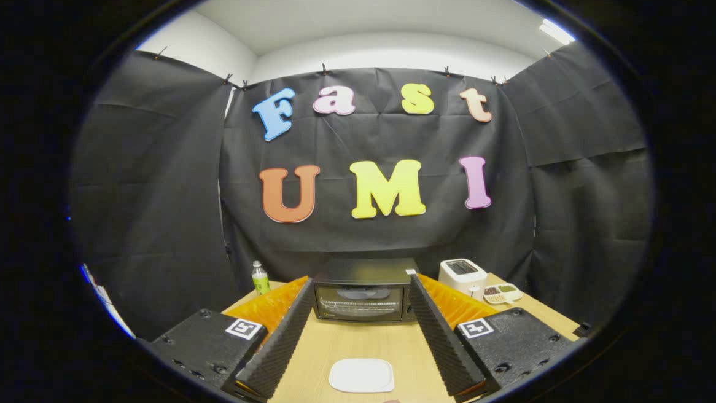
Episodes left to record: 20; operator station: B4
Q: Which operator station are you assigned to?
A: Station B4
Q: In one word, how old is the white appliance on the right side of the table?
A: Unknown
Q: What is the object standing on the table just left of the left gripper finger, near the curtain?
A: It is a small bottle with a green label.
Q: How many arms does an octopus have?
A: An octopus has eight arms.
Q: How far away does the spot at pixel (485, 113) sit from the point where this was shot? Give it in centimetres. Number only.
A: 88.2
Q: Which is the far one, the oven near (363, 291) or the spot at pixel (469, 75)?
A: spot at pixel (469, 75)
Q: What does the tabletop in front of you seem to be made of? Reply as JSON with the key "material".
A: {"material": "wood"}
